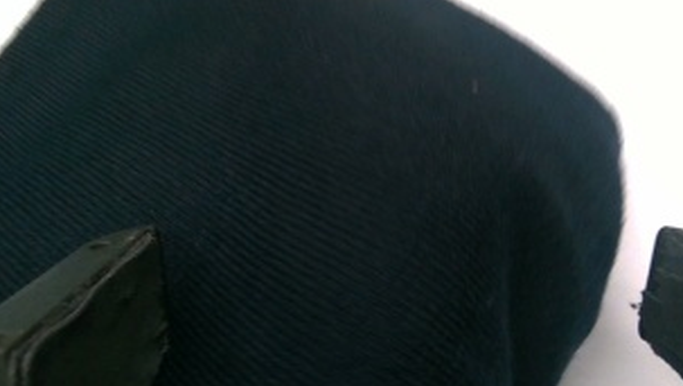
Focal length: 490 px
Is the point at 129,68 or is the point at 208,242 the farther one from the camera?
the point at 129,68
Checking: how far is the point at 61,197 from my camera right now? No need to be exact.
roughly 4 inches
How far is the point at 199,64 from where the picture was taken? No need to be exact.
roughly 5 inches
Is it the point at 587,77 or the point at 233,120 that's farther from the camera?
the point at 587,77
